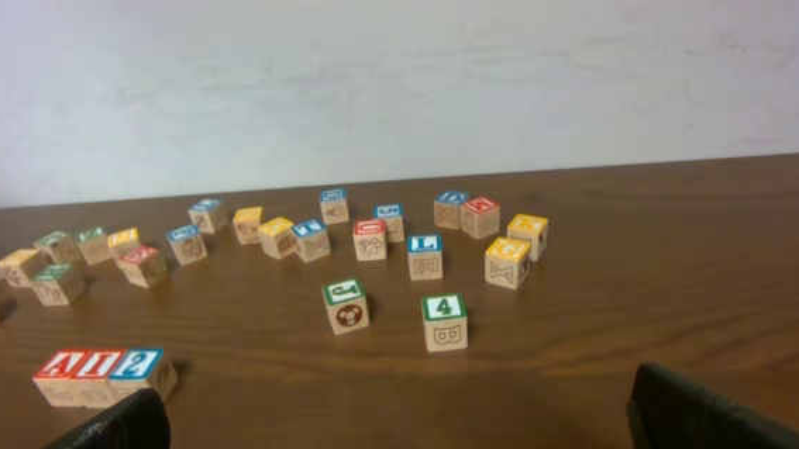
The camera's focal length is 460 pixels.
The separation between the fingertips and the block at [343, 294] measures two hundred seventy millimetres.
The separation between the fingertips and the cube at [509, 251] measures three hundred twelve millimetres.
